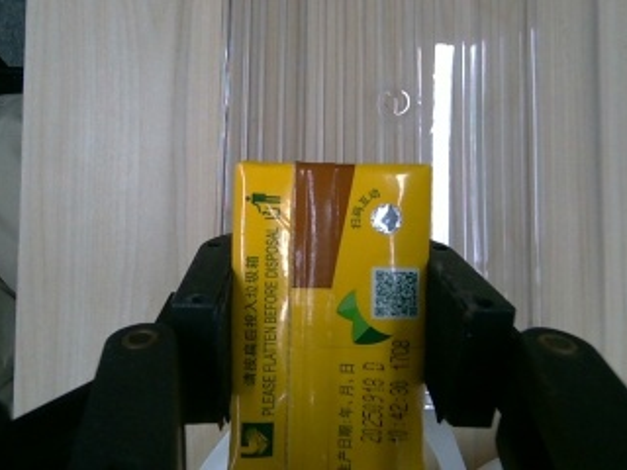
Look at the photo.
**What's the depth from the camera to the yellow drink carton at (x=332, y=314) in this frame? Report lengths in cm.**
Depth: 7.3 cm.

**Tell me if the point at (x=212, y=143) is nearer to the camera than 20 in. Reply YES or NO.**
YES

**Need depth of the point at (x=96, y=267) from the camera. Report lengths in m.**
The camera is 0.204 m from the point at (x=96, y=267).

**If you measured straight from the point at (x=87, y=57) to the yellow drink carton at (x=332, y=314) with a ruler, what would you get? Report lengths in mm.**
Around 211 mm.

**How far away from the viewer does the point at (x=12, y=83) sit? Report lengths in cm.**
Depth: 38.8 cm.

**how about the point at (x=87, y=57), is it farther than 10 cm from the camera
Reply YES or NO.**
YES

